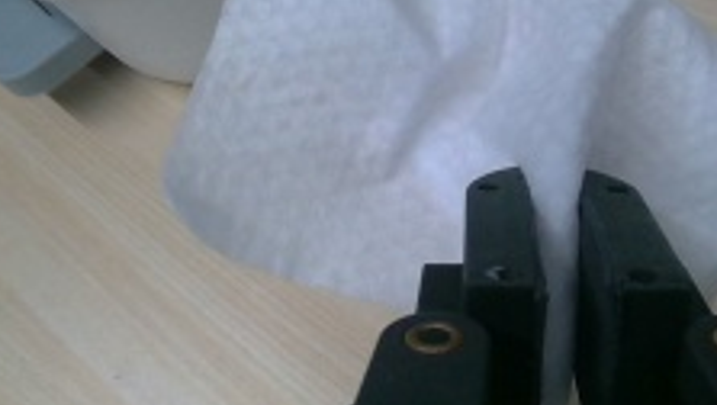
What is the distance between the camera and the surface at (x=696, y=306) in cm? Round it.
7cm.
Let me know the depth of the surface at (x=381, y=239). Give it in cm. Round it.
12cm.
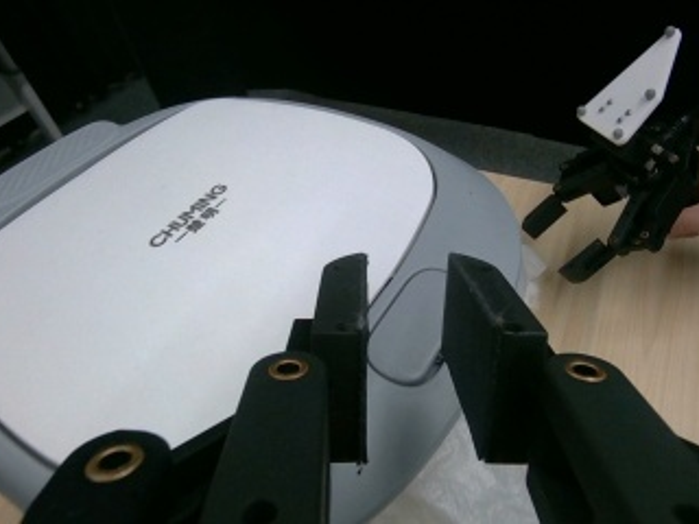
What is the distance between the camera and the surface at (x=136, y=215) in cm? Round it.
18cm.
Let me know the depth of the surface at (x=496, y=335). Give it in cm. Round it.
7cm.
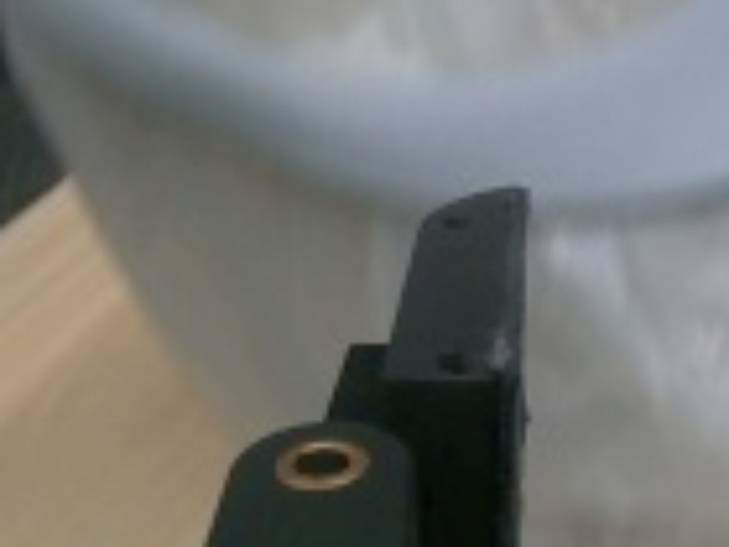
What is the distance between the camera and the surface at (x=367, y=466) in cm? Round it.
7cm.
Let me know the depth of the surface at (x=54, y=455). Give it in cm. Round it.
47cm.
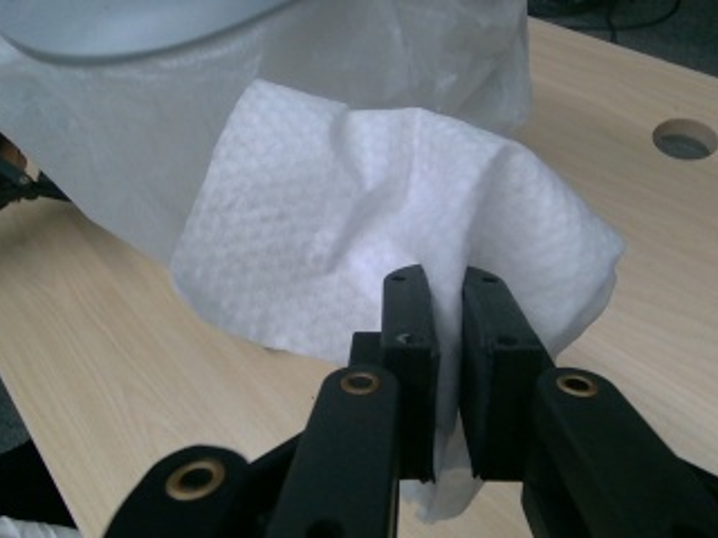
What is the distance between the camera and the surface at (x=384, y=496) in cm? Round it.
5cm.
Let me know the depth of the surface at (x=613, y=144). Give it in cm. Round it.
39cm.
